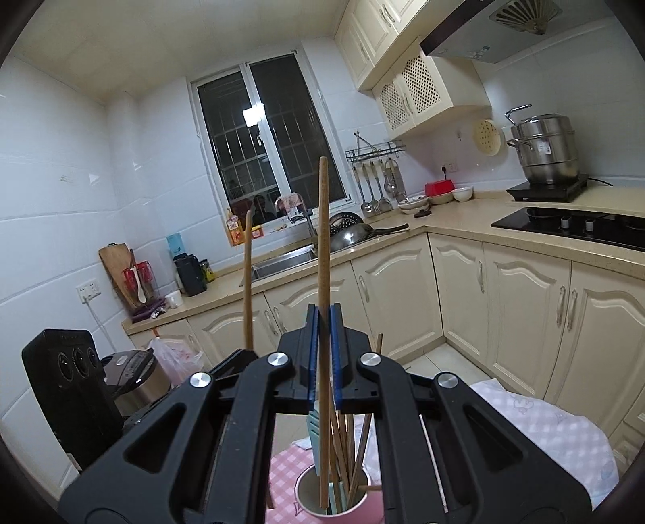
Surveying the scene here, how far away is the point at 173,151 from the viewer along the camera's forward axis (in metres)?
1.415

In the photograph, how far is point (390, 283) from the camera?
47.90 inches

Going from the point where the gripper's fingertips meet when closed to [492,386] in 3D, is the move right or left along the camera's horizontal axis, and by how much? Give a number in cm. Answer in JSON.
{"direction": "right", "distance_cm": 28.4}

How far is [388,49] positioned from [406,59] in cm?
12.5

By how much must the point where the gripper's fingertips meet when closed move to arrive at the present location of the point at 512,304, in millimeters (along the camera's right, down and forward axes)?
(695, 173, 587)

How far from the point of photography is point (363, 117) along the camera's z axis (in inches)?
64.32

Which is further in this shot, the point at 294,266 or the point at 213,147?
the point at 213,147

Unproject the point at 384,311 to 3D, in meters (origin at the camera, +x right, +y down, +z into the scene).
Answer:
(0.308, 0.328, 1.236)

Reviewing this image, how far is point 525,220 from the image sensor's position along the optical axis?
0.710 meters

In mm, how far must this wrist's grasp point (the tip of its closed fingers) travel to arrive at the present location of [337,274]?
1037

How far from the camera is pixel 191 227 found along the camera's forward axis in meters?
1.519

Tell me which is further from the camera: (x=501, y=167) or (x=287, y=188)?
(x=287, y=188)

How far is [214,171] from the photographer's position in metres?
1.588

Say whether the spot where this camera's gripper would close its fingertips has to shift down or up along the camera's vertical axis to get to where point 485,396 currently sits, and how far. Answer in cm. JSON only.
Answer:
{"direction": "down", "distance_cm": 20.4}

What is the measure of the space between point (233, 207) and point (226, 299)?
2.633ft

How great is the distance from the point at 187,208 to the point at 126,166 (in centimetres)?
55.9

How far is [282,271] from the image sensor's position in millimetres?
1199

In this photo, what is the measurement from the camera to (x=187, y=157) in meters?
1.454

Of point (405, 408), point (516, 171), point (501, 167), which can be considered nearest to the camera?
point (405, 408)

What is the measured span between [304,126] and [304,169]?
329 mm

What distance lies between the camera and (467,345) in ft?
3.632

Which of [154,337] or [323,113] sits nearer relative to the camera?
[154,337]

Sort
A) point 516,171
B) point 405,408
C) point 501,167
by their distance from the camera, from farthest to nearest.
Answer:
point 501,167, point 516,171, point 405,408

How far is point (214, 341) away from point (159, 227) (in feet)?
2.957

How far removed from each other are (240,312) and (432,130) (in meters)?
1.706

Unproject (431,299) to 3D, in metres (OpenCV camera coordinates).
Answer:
(0.593, 0.285, 1.283)

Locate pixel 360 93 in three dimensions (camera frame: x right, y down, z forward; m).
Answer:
(0.266, -1.159, 1.600)
